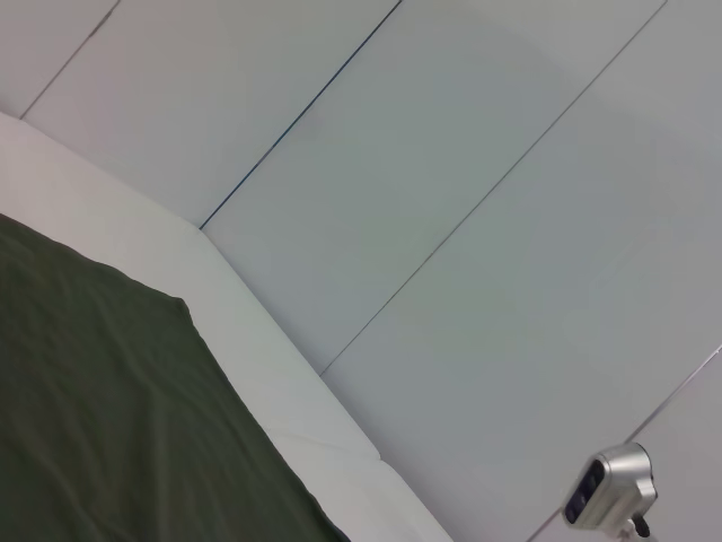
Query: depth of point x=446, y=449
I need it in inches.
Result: I'd estimate 37.1 inches.
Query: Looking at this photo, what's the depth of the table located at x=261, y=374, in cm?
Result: Roughly 83.1 centimeters from the viewpoint.
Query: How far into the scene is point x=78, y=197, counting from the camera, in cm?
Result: Somewhere near 85.2 centimeters.
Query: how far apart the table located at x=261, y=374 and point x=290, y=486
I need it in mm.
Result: 227 millimeters
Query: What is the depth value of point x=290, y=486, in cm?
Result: That's 62.3 centimeters.
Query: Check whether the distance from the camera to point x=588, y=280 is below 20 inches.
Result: Nope
